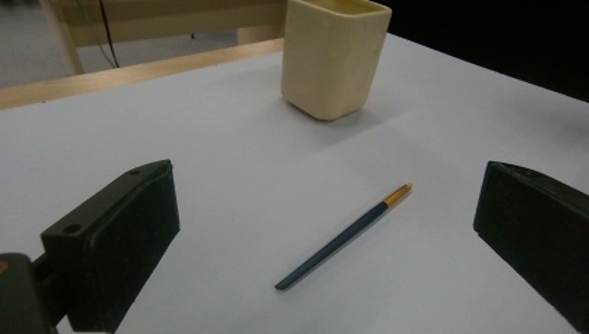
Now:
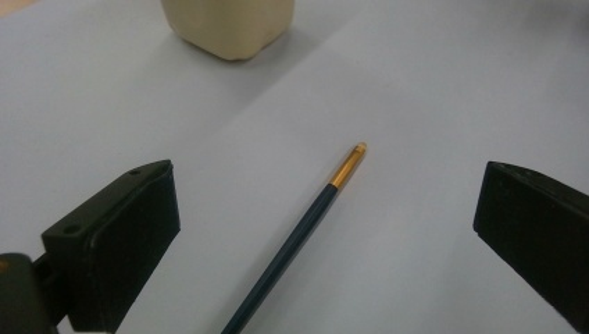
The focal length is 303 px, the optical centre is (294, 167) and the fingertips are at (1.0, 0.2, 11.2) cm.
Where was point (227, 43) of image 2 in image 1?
[319, 105]
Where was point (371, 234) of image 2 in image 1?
[409, 243]
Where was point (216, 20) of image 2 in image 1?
[317, 89]
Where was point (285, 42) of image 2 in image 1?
[357, 116]
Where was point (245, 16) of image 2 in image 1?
[337, 90]
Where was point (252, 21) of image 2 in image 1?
[340, 94]
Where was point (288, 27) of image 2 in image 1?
[360, 107]
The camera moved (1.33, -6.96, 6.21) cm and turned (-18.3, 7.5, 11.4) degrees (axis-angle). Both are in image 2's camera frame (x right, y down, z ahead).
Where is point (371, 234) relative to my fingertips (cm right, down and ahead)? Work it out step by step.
Same point in image 1: (409, 243)
Lens distortion: small
With the camera's turn undone = (409, 243) rotated by (18.3, -7.5, -11.4) degrees = (367, 125)
Shift in y = 125 − 234 = -109 px
Pixels from centre = 125 − 167 = -42 px
Depth = (focal length × move down − pixels from centre × move ahead) ÷ shift = (303 × (-6.96) − (-42) × 6.21) ÷ (-109) = (-2108.88 − (-260.82)) ÷ (-109) = -1848.06 ÷ (-109) = 17.0 cm
Right of the camera = (x − centre x) × depth ÷ focal length = (371 − 294) × 17.0 ÷ 303 = 4.3 cm
Down from the camera = (y − centre y) × depth ÷ focal length = (234 − 167) × 17.0 ÷ 303 = 3.8 cm
Offset = (right, down, depth) − fingertips = (4.3, 3.8, 17.0) − (1.0, 0.2, 11.2) = (3.3, 3.6, 5.8) cm
Between the fingers? no
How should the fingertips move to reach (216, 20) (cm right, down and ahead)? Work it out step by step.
Same point in image 1: (317, 89)
Lens distortion: small
With the camera's turn undone = (317, 89) rotated by (18.3, -7.5, -11.4) degrees = (249, -27)
Shift in y = -27 − 20 = -47 px
Pixels from centre = -27 − 167 = -194 px
Depth = (focal length × move down − pixels from centre × move ahead) ÷ shift = (303 × (-6.96) − (-194) × 6.21) ÷ (-47) = (-2108.88 − (-1204.74)) ÷ (-47) = -904.14 ÷ (-47) = 19.2 cm
Right of the camera = (x − centre x) × depth ÷ focal length = (216 − 294) × 19.2 ÷ 303 = -4.9 cm
Down from the camera = (y − centre y) × depth ÷ focal length = (20 − 167) × 19.2 ÷ 303 = -9.3 cm
Offset = (right, down, depth) − fingertips = (-4.9, -9.3, 19.2) − (1.0, 0.2, 11.2) = (-5.9, -9.5, 8.0) cm
Between the fingers? no
